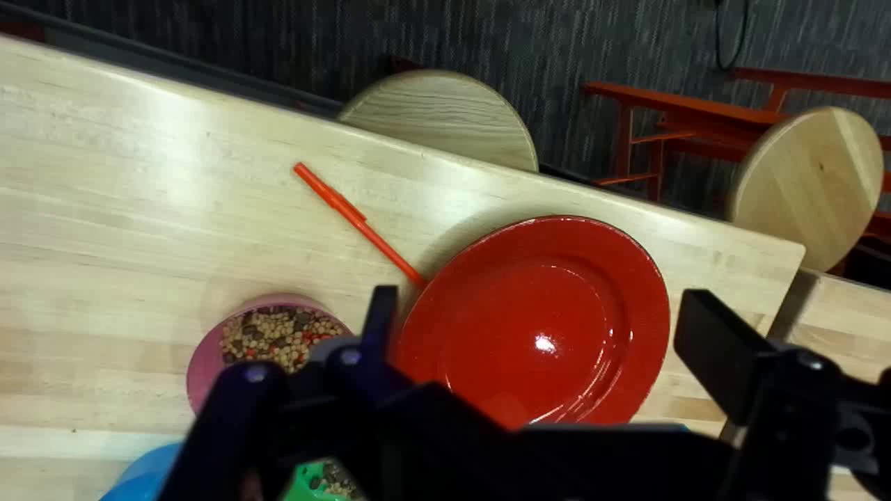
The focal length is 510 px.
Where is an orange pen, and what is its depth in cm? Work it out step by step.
Location: (359, 222)
Edges: (296, 163), (425, 285)
Size in the image = sqrt((425 - 296)^2 + (285 - 163)^2) = 178 px
Physical size ≈ 13.6 cm
Distance from the camera = focal length * physical size / size in the image = 510 * 13.6 / 178 = 39.0 cm
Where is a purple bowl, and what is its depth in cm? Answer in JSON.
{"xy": [207, 362], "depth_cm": 36.2}
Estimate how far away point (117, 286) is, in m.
0.35
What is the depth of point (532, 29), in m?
1.32
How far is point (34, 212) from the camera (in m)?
0.32
